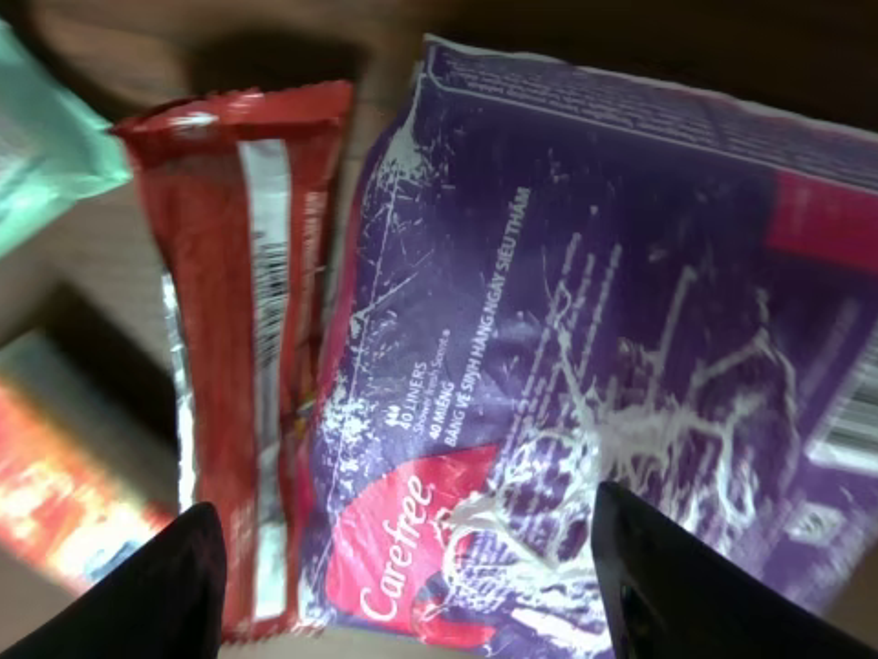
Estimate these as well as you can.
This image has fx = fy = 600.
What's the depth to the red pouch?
12.5 cm.

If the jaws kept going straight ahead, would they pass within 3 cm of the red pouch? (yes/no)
No

